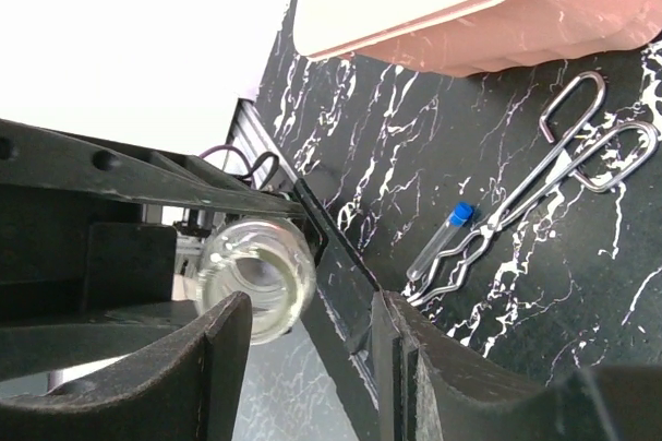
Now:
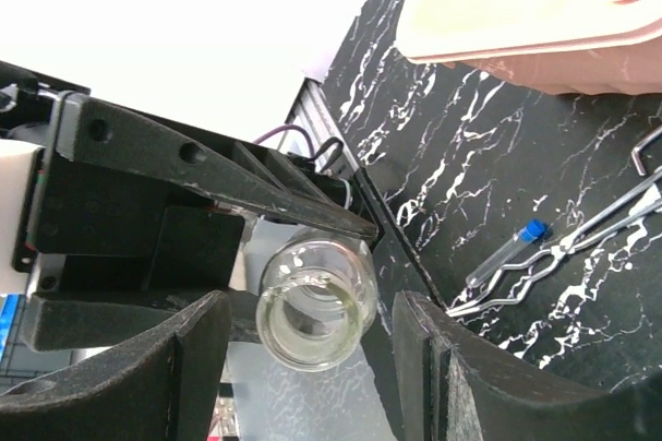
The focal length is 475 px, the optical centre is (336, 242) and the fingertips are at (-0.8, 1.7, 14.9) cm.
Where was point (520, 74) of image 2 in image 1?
[430, 63]
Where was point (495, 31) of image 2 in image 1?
[376, 15]
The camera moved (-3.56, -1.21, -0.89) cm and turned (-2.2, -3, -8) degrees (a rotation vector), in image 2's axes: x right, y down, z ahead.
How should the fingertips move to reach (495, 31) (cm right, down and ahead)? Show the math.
Match in image 1: (376, 15)
Lens distortion: small
With the camera's turn undone = (376, 15) rotated by (2.2, 3, 8) degrees = (436, 0)
Parallax in x = 436 - 495 = -59 px
Pixels from centre = 436 - 336 = 100 px
Depth = (focal length * move right - pixels from centre * move ahead) / parallax = (475 * (-3.56) - 100 * (-0.89)) / (-59) = (-1691 - (-89)) / (-59) = -1602 / (-59) = 27.2 cm
Right of the camera ≈ 9.2 cm
Down from the camera ≈ -12.2 cm
Offset = (right, down, depth) - fingertips = (9.2, -12.2, 27.2) - (-0.8, 1.7, 14.9) = (10.0, -13.9, 12.3) cm
Would the fingertips close on that exact spot? no
